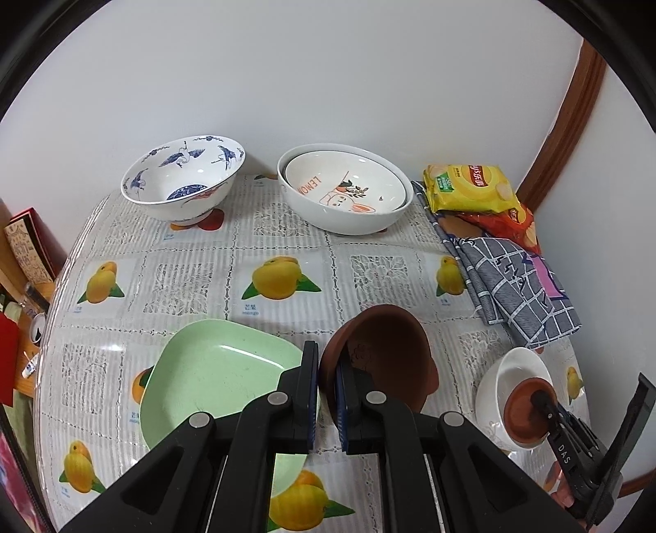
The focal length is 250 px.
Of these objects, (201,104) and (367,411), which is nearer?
(367,411)

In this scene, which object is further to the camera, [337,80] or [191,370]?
[337,80]

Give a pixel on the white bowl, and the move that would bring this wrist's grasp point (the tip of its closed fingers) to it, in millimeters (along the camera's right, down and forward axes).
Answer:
(512, 369), offset (228, 67, 101)

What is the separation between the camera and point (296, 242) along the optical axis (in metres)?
0.326

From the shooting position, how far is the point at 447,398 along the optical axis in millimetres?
237

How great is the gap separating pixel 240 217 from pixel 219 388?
238 millimetres

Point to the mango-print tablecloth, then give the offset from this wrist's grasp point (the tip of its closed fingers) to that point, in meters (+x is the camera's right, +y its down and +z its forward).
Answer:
[282,279], offset (-0.046, -0.042, 0.151)

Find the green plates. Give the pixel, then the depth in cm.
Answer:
[217, 377], 20.3 cm

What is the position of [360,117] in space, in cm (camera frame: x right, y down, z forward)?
(6.1, -28.1, 35.3)

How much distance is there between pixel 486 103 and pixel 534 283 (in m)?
0.356

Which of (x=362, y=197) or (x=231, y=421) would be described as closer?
(x=231, y=421)

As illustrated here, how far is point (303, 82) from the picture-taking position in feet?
0.954

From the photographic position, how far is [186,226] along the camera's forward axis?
1.031 feet

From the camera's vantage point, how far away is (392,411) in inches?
2.70

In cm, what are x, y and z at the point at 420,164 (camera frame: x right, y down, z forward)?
(19.3, -24.3, 43.9)

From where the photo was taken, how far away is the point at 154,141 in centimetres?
30.5

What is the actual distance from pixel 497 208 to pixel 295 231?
1.150ft

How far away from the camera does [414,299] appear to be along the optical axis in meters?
0.306

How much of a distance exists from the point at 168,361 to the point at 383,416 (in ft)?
0.652

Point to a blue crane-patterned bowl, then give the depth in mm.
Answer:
[185, 181], 337 mm

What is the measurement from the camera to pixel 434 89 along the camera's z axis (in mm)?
306

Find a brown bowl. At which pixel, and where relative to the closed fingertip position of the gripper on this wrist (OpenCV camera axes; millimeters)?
[385, 352], offset (33, 2, -1)
